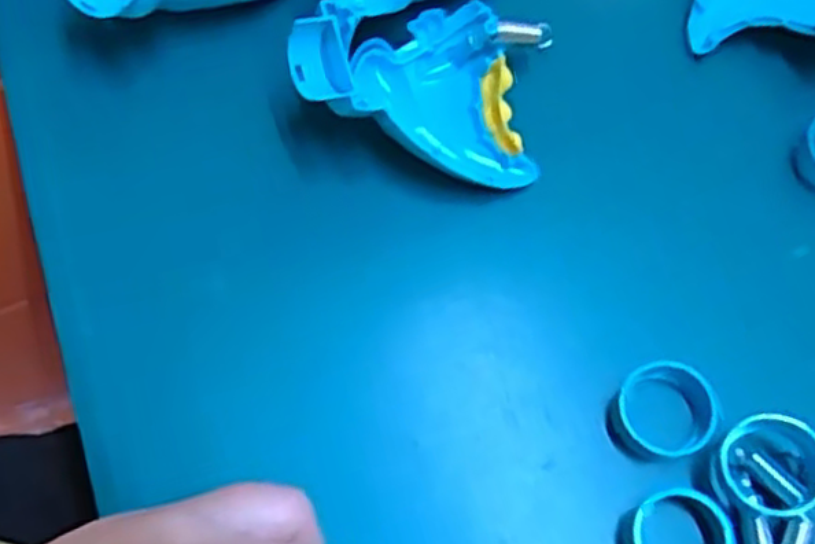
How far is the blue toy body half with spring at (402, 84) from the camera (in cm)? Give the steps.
Endpoints: (287, 46), (549, 46)
Actual size: about 7.7 cm
Size in pixels = 549 - 287 = 262 px
Focal length: about 910 px
Depth = focal length * actual size / size in pixels = 910 * 7.7 / 262 = 26.7 cm
